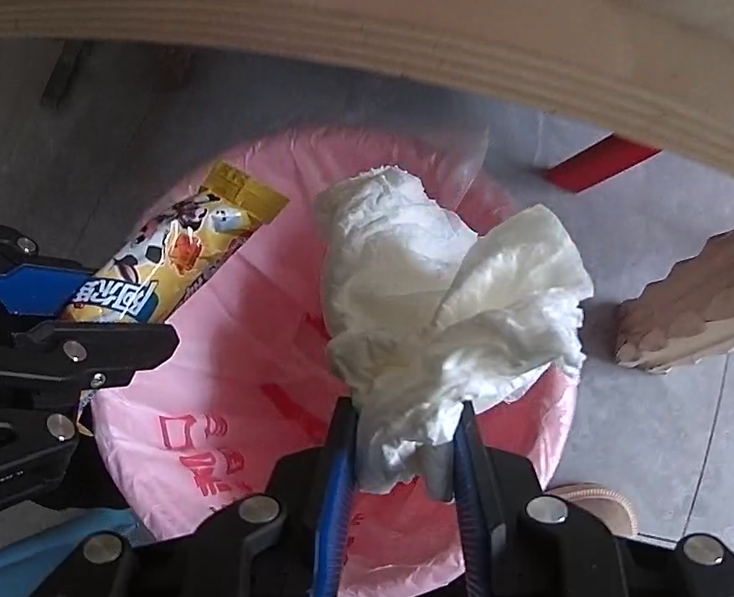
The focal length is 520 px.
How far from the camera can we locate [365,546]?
25.6 centimetres

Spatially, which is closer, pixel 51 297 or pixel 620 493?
pixel 51 297

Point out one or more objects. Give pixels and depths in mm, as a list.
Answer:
- red chair leg (602,159): 468 mm
- crumpled white tissue (452,289): 112 mm
- pink-lined bin (175,432): 298 mm
- carved table leg (685,305): 336 mm

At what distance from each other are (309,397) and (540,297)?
405 mm

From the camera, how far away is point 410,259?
12.3cm

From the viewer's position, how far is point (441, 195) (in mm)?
273

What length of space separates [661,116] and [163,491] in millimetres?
293

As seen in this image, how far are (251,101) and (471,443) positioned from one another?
0.616m

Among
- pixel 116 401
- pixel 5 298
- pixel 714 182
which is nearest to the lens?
pixel 5 298

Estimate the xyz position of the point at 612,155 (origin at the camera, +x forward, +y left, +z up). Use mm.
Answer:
(456, -242, 142)

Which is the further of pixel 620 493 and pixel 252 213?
pixel 620 493

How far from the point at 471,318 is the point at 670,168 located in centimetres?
58.3

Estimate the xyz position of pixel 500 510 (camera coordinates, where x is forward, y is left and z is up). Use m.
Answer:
(0.077, -0.021, -0.035)

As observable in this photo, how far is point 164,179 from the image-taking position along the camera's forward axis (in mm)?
600

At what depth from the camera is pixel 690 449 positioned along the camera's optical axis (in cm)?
45.5

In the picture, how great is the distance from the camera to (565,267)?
10.5cm

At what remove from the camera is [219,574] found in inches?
2.43

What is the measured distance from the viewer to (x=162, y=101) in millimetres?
634
